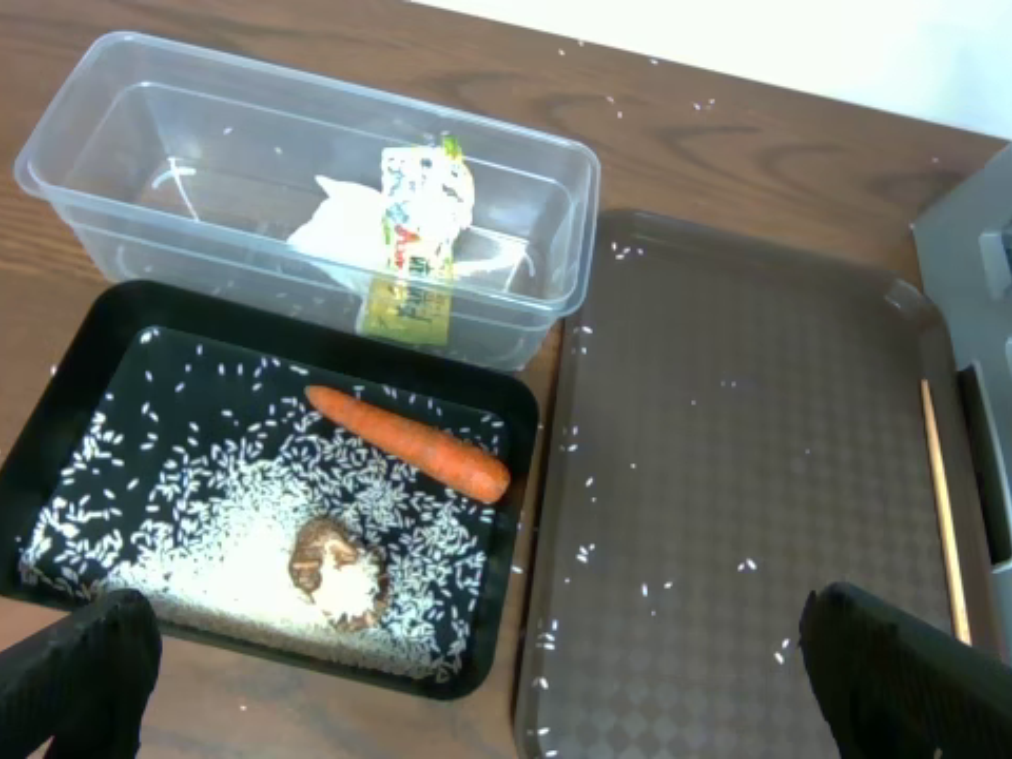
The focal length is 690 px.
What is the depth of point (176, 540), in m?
0.382
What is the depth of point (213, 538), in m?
0.386
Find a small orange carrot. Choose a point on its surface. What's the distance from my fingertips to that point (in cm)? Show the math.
Where the fingertips would meet: at (477, 622), depth ≈ 9.5 cm
Small orange carrot: at (452, 462), depth ≈ 40.3 cm
Ahead = object depth − fingertip depth = 40.3 − 9.5 = 30.8 cm
Right of the fingertips ≈ -1.8 cm
Down from the fingertips ≈ 1.5 cm
Total distance = √(ahead² + right² + down²) = √(30.8² + (-1.8)² + 1.5²) = 30.9 cm
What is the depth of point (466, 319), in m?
0.405
